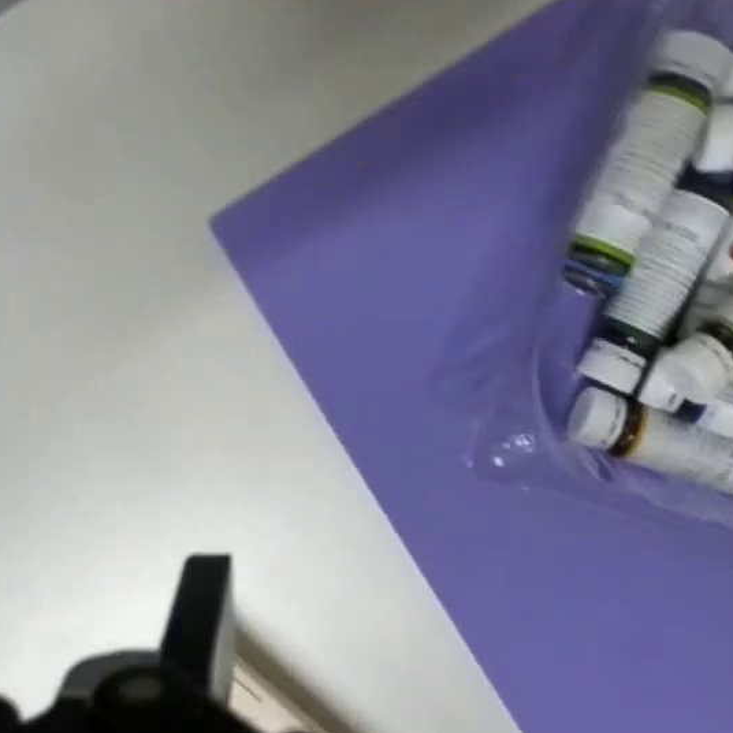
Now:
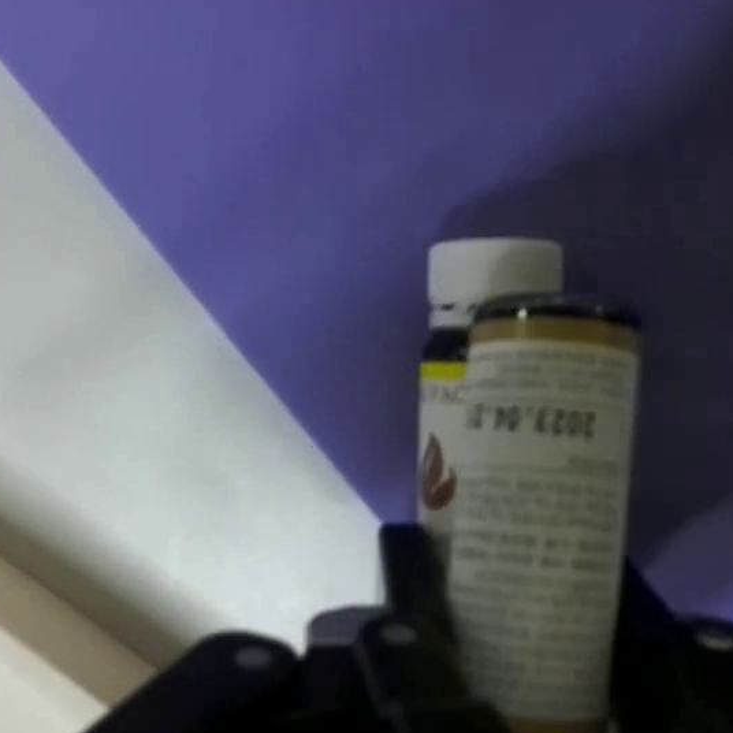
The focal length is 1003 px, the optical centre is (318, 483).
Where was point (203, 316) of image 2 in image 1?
[459, 633]
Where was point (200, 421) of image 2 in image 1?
[448, 678]
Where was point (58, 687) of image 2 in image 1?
out of view
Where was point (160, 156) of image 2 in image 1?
[455, 566]
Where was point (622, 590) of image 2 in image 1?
on the gripper
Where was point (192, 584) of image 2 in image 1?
out of view
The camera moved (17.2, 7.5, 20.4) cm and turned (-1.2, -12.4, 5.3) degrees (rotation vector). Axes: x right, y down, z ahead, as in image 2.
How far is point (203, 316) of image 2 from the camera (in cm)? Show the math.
Same point in image 1: (459, 633)
Lens distortion: small
Corrected for the turn = (459, 633) rotated by (1.2, 12.4, -5.3) degrees = (703, 595)
Shift in x = 703 - 203 = 500 px
Pixels from centre = 703 - 318 = 385 px
Depth = (focal length * move right - pixels from centre * move ahead) / shift = (1003 * 17.2 - 385 * 20.4) / 500 = (17251.6 - 7854) / 500 = 9397.6 / 500 = 18.8 cm
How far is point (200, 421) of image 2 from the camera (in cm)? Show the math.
Same point in image 1: (448, 678)
Lens distortion: small
Corrected for the turn = (448, 678) rotated by (1.2, 12.4, -5.3) degrees = (695, 643)
Shift in x = 695 - 200 = 495 px
Pixels from centre = 695 - 318 = 377 px
Depth = (focal length * move right - pixels from centre * move ahead) / shift = (1003 * 17.2 - 377 * 20.4) / 495 = (17251.6 - 7690.8) / 495 = 9560.8 / 495 = 19.3 cm
